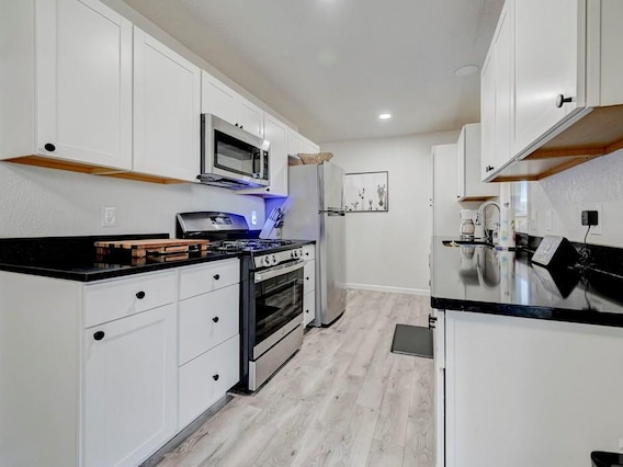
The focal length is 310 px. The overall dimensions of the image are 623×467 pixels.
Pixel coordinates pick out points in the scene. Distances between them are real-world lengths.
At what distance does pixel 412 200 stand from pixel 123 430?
14.3ft

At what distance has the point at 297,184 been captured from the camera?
3.34 metres

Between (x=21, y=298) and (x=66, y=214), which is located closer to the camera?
(x=21, y=298)

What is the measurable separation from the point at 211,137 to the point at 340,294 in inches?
90.0

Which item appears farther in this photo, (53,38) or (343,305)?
(343,305)

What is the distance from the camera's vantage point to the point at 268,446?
5.06 ft

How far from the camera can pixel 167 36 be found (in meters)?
2.29

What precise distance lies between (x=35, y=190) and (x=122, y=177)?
17.1 inches

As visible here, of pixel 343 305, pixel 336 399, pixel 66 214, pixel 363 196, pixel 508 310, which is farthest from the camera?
pixel 363 196

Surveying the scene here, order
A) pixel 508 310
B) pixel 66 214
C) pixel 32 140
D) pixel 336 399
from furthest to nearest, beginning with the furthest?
pixel 336 399 → pixel 66 214 → pixel 32 140 → pixel 508 310

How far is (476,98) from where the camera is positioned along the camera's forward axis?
132 inches

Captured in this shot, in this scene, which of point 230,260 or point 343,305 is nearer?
point 230,260

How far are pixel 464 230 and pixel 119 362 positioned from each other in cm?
295

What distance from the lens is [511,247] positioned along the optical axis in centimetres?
241

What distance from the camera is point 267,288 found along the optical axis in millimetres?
2170

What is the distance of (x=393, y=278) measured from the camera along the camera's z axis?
15.9 feet

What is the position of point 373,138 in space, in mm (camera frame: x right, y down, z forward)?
(985, -1509, 4941)

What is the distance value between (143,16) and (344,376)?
285 cm

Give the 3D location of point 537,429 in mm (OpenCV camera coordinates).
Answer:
(603, 521, 828)

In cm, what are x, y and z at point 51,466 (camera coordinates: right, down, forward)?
(-100, 89, 119)

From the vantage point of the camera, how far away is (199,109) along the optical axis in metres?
2.12

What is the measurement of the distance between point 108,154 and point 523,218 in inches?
107

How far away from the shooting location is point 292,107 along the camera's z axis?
3.70 metres
